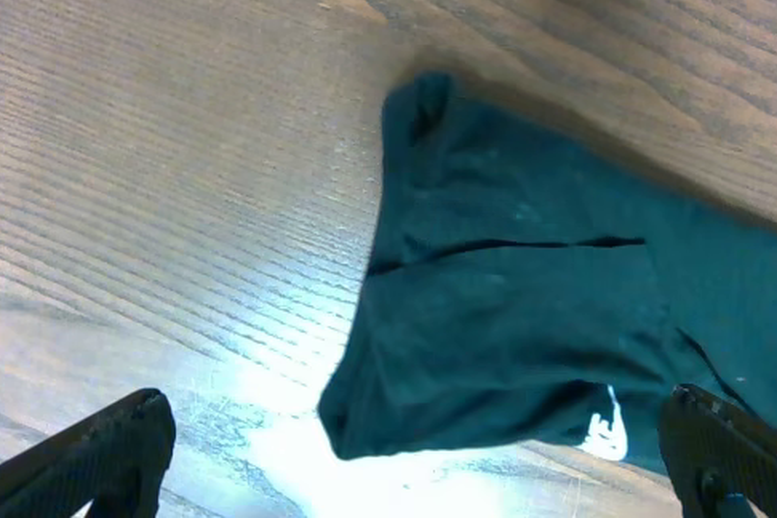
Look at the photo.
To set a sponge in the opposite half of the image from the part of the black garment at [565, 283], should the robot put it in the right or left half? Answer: left
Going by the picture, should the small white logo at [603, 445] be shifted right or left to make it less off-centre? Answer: left
